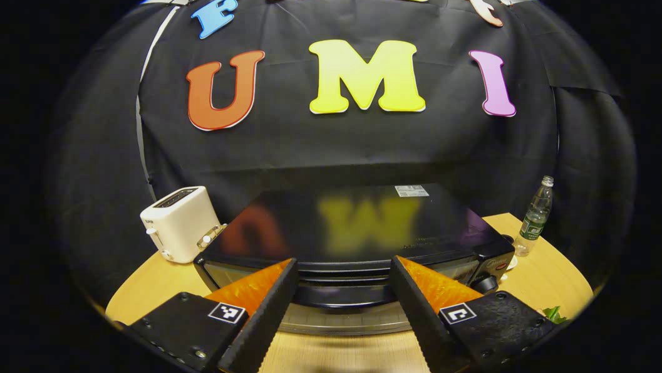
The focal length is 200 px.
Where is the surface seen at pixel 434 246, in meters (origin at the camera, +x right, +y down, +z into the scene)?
(0.087, 0.059, 0.146)

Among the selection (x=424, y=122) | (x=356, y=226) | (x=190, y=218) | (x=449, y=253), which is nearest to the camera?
(x=449, y=253)

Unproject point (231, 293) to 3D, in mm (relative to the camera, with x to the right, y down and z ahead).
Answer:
(-58, 68, 87)

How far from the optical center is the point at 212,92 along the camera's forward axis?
0.476 meters

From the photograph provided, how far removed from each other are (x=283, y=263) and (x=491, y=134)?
682 mm

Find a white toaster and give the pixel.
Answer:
(178, 222)

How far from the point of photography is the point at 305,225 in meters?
0.204

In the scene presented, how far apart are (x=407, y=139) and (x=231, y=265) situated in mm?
508

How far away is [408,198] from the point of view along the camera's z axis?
0.250 meters

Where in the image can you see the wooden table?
(149, 282)

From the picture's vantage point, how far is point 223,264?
0.145 meters

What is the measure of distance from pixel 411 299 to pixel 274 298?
76mm

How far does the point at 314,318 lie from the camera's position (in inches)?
6.06

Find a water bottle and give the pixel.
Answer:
(535, 217)

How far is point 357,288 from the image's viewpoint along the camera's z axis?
0.134 meters

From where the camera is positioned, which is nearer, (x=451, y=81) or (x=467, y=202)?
(x=451, y=81)

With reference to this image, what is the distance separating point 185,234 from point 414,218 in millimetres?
455

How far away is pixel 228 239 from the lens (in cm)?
18.3

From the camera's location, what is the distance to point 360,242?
16.8cm

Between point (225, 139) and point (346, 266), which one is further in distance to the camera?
point (225, 139)
